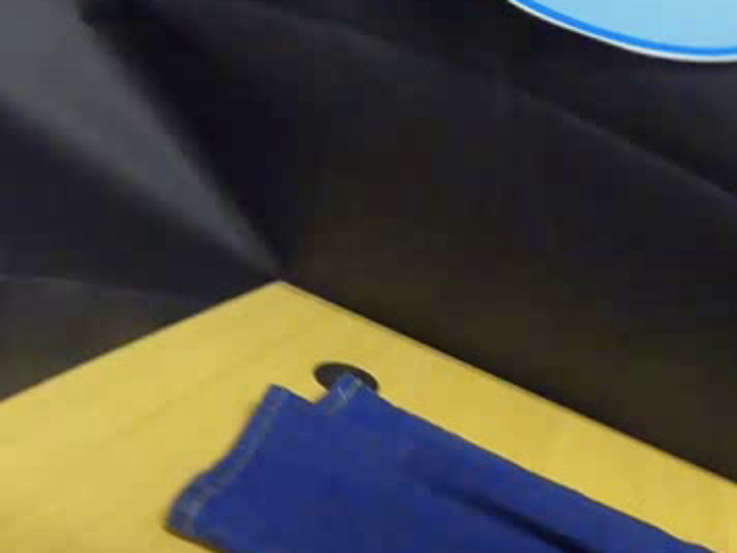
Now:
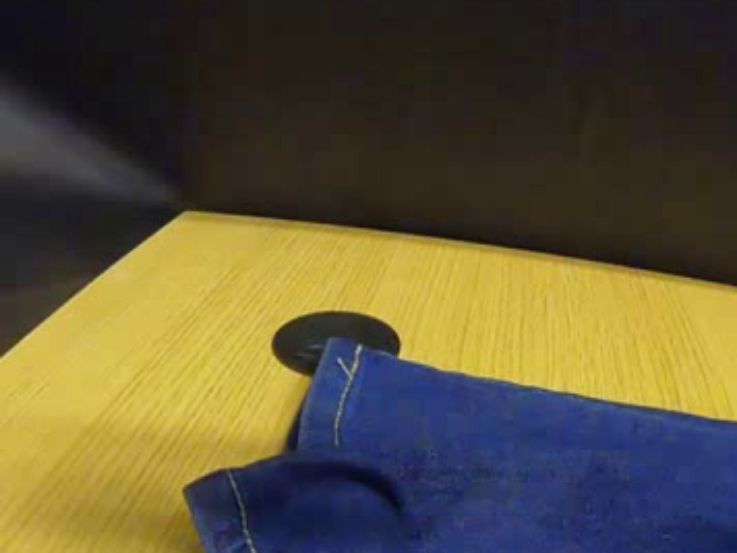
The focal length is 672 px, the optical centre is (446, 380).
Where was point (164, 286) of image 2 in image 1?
[255, 324]
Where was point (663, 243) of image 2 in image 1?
[556, 379]
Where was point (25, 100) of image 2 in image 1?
[216, 184]
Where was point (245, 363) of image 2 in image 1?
[292, 376]
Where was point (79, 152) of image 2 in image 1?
[231, 222]
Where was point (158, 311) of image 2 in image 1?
[252, 335]
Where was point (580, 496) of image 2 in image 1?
[430, 476]
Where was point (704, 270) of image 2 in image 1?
[579, 402]
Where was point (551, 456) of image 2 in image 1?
[425, 456]
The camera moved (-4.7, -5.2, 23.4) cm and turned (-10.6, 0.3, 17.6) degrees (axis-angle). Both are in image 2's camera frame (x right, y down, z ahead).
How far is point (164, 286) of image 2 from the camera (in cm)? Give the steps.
Match in image 1: (255, 324)
Lens distortion: too large to triangulate
Estimated depth ≈ 32.2 cm
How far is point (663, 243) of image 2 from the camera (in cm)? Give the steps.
Match in image 1: (556, 379)
Lens distortion: too large to triangulate
Estimated depth ≈ 35.8 cm
